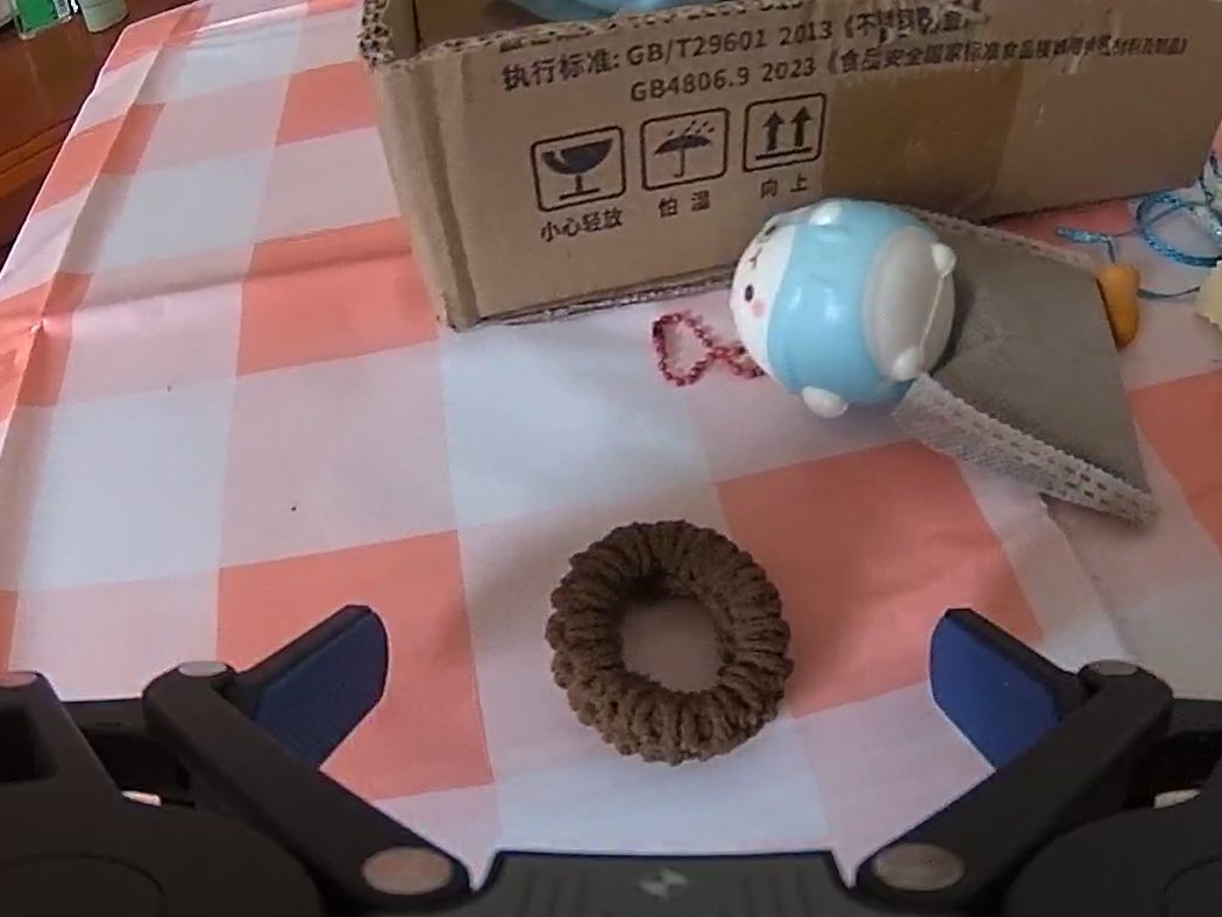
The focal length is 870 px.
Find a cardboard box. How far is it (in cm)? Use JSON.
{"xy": [559, 162], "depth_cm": 17.8}
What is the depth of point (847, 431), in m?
0.192
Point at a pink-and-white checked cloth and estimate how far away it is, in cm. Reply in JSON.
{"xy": [217, 429], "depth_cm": 19.1}
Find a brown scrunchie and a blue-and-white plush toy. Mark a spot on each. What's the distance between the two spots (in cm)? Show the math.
Brown scrunchie: pixel (644, 561), depth ≈ 15.7 cm
Blue-and-white plush toy: pixel (844, 298), depth ≈ 16.7 cm
Offset in the image plane ≈ 6.3 cm
Depth offset = 16.7 − 15.7 = 1.0 cm
Total distance = √(offset in the image plane² + depth offset²) = √(6.3² + 1.0²) = 6.4 cm
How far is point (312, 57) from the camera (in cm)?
31.2
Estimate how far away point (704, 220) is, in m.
0.203
